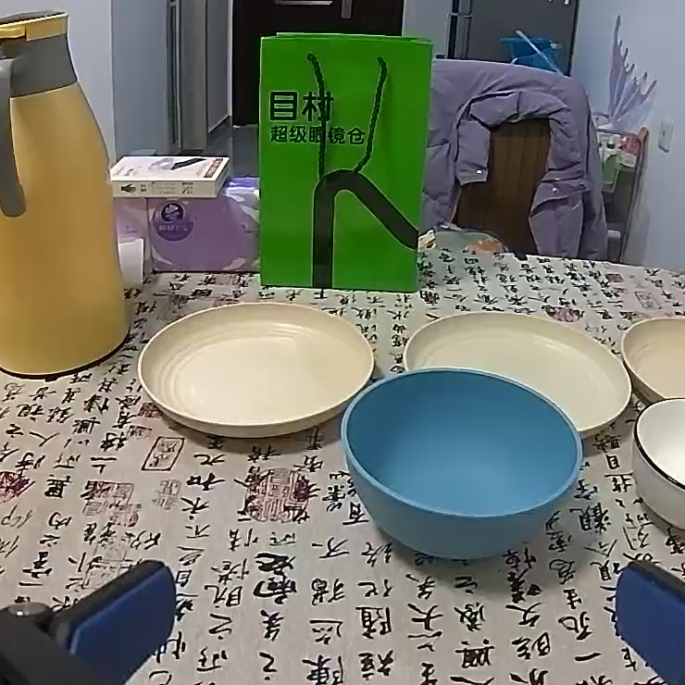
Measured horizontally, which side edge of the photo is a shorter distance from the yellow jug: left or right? left
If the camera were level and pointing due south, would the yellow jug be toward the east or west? east
